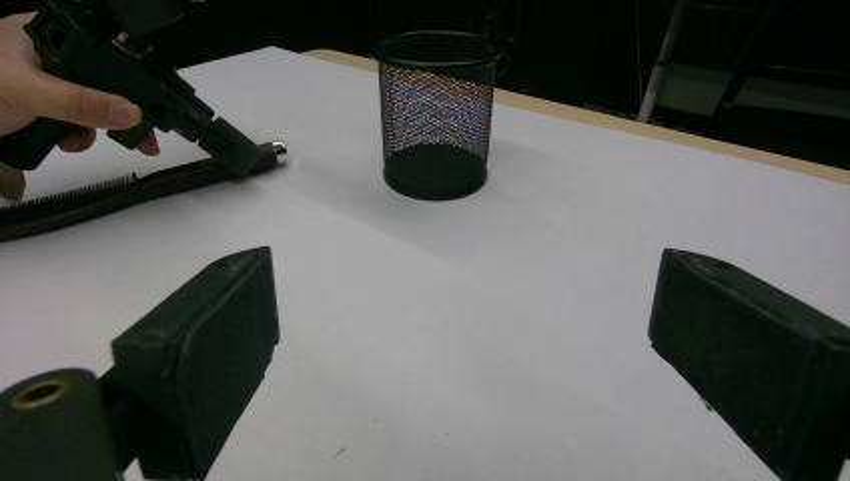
A ruler laid along the cup would read about 13 cm.
The cup is roughly 7 cm across.
From the viewpoint of this photo, the comb at (x=31, y=217) is 28 cm away.
